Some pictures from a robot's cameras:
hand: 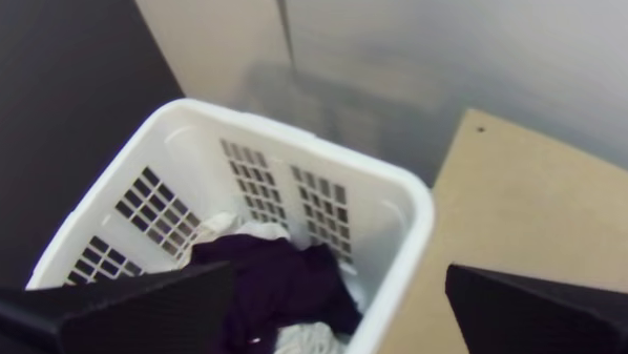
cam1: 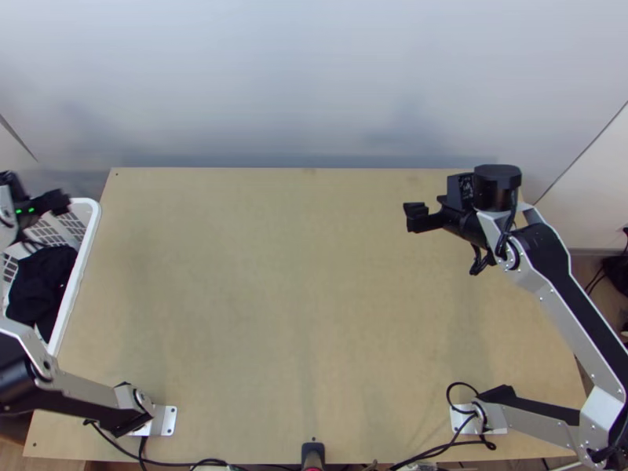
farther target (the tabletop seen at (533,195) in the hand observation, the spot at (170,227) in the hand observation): The spot at (170,227) in the hand observation.
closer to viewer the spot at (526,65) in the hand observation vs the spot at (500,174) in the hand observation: The spot at (500,174) in the hand observation.
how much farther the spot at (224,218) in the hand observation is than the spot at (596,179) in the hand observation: 0.288 m.
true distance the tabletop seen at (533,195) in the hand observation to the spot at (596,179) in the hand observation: 0.091 m.
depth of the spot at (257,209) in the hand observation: 0.578 m.
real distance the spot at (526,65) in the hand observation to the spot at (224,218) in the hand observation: 0.529 m.
